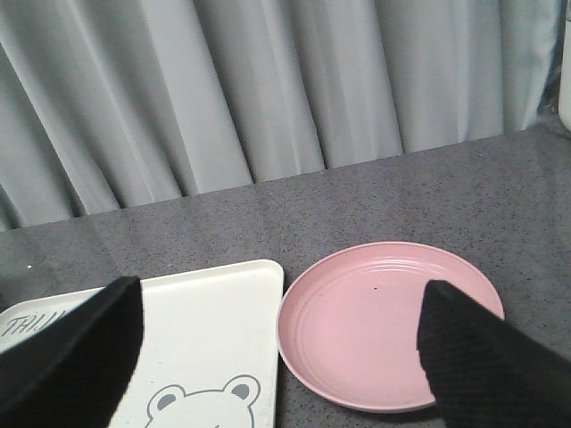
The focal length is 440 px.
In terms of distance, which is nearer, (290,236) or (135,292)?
(135,292)

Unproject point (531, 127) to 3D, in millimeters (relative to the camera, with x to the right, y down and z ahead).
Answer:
(382, -115, 695)

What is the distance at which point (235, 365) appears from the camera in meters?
0.420

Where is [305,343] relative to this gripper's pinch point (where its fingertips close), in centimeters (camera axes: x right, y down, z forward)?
(1.9, 10.4, 29.7)

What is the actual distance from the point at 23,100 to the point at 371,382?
2.292 feet

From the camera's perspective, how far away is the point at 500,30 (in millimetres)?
634

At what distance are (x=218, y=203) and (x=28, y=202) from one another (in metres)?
0.366

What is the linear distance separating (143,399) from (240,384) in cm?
9.5

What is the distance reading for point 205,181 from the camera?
0.776 meters

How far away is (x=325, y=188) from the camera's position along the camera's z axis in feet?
2.274

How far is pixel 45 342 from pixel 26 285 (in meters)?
0.668

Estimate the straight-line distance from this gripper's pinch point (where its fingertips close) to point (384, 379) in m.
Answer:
0.285

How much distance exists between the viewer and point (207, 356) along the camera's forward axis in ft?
1.442

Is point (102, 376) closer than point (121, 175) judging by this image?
Yes

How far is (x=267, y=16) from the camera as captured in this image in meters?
0.623

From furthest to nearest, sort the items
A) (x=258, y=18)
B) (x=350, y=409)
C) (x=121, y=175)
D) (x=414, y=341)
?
1. (x=121, y=175)
2. (x=258, y=18)
3. (x=414, y=341)
4. (x=350, y=409)

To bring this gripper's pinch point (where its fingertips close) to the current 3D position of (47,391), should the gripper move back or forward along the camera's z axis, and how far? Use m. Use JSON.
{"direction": "back", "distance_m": 0.047}

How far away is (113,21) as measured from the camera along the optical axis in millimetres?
653

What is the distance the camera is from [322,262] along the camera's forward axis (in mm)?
485

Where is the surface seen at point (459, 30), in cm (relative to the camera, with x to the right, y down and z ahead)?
(24.7, -24.4, 63.6)

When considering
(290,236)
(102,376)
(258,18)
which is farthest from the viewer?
(258,18)

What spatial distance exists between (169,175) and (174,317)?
0.334 metres

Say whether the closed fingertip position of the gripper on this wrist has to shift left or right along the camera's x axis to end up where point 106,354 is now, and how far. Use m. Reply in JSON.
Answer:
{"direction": "left", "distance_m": 0.039}

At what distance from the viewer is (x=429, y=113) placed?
27.98 inches

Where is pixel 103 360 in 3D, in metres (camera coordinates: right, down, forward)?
(-0.039, 0.034, 0.095)

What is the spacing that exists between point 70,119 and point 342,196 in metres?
0.463

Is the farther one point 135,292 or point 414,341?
point 414,341
